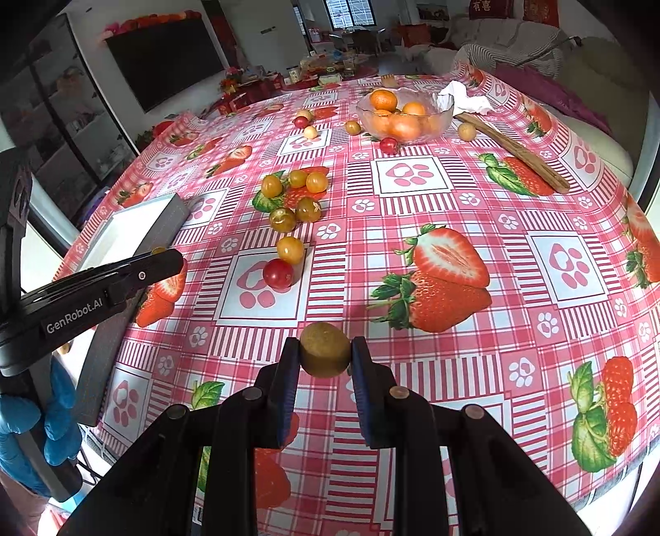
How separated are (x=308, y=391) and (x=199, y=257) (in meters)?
0.174

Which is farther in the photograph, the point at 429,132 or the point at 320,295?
the point at 429,132

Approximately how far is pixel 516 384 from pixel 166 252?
236mm

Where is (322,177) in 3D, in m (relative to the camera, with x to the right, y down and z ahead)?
(-0.001, -0.099, 0.227)

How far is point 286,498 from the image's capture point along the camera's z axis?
10.0 centimetres

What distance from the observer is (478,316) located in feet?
0.442

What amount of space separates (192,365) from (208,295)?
0.063 m

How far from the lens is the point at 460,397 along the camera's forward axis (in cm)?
11.3

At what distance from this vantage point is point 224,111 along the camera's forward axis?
2.374 metres

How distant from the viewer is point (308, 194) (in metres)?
0.243

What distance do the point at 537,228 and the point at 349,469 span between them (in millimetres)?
226

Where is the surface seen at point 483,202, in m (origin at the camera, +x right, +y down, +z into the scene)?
(0.141, -0.070, 0.183)

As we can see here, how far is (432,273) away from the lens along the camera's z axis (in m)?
0.160

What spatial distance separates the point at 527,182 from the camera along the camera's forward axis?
7.29 inches

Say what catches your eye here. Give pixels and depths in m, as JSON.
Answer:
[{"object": "wooden stick", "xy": [516, 152], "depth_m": 0.205}, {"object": "crumpled tissue", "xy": [462, 99], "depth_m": 0.264}, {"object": "brown longan", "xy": [325, 351], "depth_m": 0.108}]

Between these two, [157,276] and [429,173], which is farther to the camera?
[429,173]

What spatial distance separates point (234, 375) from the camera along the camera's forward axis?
153mm
